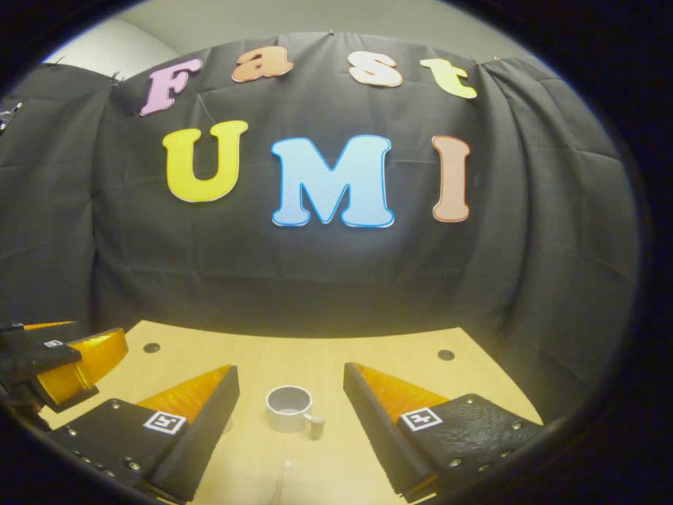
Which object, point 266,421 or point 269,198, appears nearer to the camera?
point 266,421

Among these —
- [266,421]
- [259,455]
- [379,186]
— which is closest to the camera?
[259,455]

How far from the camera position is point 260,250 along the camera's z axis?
0.695 metres

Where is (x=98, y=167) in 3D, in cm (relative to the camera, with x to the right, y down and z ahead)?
(-92.6, -45.3, 55.2)

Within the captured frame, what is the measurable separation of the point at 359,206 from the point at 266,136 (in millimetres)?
398

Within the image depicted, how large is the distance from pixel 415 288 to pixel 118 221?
3.711 ft

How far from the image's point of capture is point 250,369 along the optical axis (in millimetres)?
464

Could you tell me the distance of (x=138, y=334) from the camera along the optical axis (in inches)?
20.28

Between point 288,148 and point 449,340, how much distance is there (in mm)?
807

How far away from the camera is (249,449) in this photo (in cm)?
23.6

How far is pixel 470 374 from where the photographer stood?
17.72 inches

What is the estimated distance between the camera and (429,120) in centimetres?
65.7

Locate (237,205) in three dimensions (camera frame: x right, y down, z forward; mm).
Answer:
(-299, -171, 687)

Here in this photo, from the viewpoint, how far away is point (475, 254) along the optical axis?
717mm

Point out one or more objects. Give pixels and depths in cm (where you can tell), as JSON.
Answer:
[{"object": "desktop", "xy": [292, 347], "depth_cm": 58.2}, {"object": "grey cup", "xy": [290, 409], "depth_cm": 34.5}, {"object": "toothbrush", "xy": [284, 467]}]

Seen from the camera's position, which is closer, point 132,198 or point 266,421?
point 266,421

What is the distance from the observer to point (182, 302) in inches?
28.13

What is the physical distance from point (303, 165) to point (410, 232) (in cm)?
37.8
